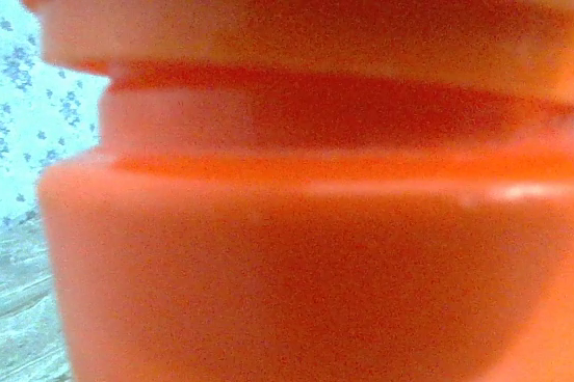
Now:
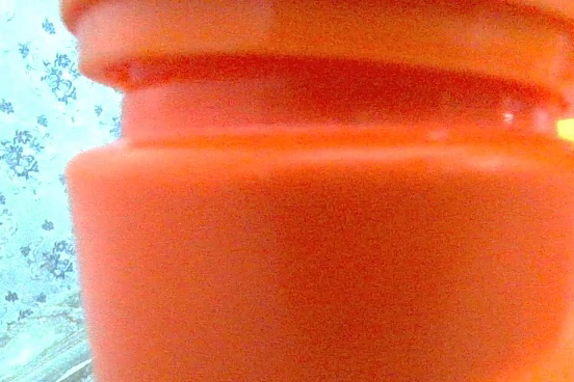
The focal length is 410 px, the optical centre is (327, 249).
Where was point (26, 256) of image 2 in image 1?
out of view
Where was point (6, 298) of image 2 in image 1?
out of view
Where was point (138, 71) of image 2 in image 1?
moved
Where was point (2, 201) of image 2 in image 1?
out of view
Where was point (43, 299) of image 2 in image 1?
out of view
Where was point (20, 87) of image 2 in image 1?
out of view
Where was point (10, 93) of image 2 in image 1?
out of view
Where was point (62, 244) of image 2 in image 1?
out of view
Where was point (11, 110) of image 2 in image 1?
out of view
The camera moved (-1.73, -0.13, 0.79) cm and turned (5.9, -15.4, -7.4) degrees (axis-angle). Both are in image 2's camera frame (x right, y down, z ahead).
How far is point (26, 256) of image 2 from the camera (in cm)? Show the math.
Same point in image 1: out of view, so can't triangulate
Depth by eye: about 44.5 cm
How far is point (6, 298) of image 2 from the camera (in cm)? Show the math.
Same point in image 1: out of view, so can't triangulate
Depth by eye: about 44.2 cm
